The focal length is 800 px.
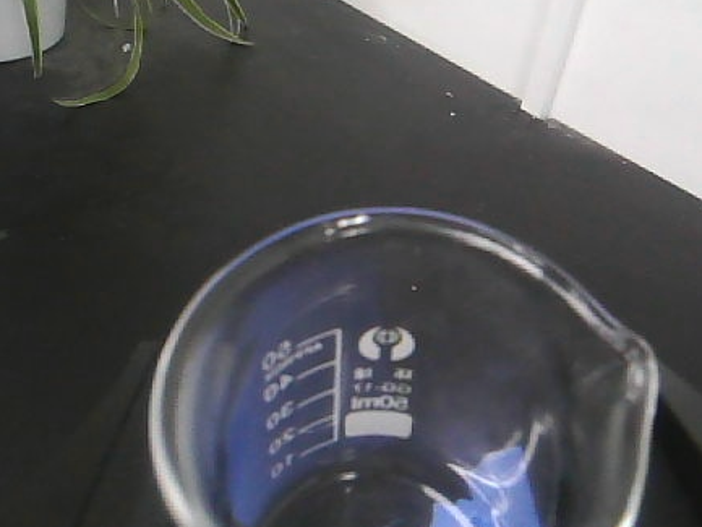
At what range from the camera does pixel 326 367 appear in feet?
0.391

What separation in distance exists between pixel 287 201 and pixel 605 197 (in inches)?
10.99

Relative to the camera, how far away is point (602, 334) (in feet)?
0.363

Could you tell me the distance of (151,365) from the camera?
0.349 ft

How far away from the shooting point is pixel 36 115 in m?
0.665

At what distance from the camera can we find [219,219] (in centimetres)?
59.5

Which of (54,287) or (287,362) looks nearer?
(287,362)

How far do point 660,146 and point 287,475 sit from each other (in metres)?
0.658

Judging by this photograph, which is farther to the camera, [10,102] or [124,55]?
[124,55]

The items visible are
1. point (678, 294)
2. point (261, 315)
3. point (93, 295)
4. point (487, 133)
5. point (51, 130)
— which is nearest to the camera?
point (261, 315)

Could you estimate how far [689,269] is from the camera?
623 mm

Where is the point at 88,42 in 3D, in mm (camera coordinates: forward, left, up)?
(774, 253, 213)

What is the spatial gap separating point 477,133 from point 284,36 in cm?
24.8

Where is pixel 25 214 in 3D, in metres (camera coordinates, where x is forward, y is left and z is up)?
(0.569, 0.225, 0.035)

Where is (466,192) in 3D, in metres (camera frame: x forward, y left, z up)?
(0.667, -0.097, 0.060)

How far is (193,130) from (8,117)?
0.145m

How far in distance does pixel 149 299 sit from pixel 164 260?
39 millimetres

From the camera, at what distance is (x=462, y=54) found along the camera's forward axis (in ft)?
2.739

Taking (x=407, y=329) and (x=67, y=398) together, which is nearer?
(x=407, y=329)

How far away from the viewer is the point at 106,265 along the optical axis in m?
0.542

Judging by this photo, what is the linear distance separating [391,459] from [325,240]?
0.040 meters

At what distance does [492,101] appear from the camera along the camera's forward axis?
797mm

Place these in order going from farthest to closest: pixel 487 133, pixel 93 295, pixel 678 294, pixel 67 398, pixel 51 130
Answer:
pixel 487 133 > pixel 51 130 > pixel 678 294 > pixel 93 295 > pixel 67 398
